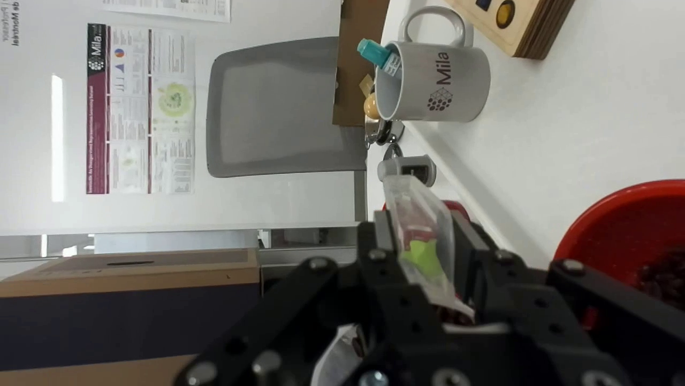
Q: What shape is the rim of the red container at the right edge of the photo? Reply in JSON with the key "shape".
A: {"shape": "round"}
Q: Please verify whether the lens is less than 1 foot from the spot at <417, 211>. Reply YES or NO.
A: YES.
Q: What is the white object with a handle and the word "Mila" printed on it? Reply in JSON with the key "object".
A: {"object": "mug"}
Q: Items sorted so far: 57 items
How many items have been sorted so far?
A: So far, 57 items have been sorted.
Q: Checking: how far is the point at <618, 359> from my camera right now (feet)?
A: Approximately 0.4 feet.
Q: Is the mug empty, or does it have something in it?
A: It has something in it
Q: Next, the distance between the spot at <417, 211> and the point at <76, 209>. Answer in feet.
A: I get 7.8 feet.
